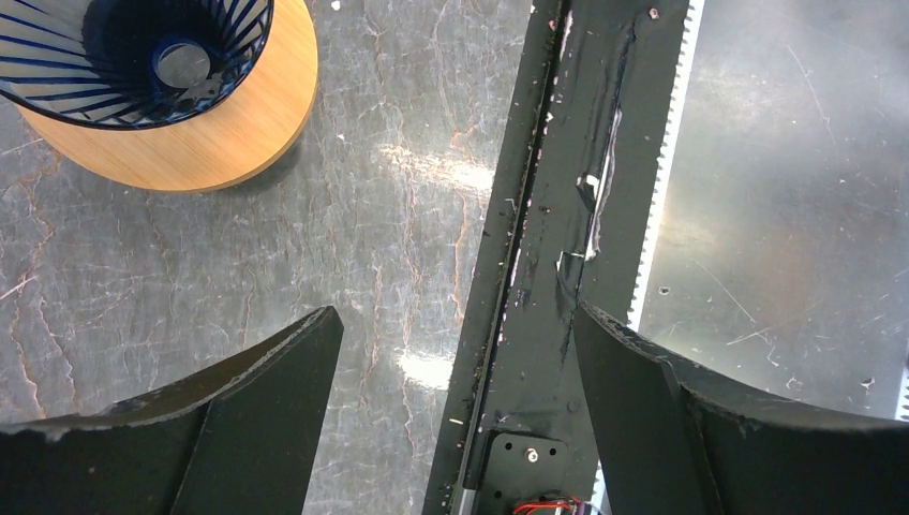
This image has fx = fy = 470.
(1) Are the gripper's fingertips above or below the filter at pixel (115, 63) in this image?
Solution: Below.
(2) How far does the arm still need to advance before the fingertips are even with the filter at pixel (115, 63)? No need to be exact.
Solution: Approx. 10 cm.
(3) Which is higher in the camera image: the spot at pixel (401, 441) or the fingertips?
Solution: The fingertips.
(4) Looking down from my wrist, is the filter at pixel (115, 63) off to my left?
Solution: yes
